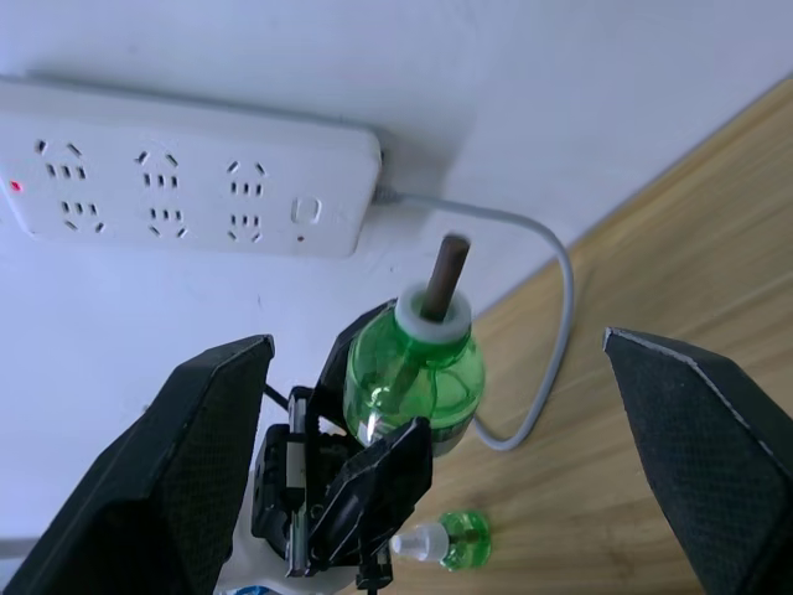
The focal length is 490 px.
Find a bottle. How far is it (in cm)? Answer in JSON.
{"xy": [455, 542], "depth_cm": 39.1}
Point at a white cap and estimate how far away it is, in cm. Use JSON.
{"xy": [425, 542], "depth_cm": 38.1}
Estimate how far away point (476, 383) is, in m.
0.175
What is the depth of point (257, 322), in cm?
43.6
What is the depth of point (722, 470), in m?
0.068
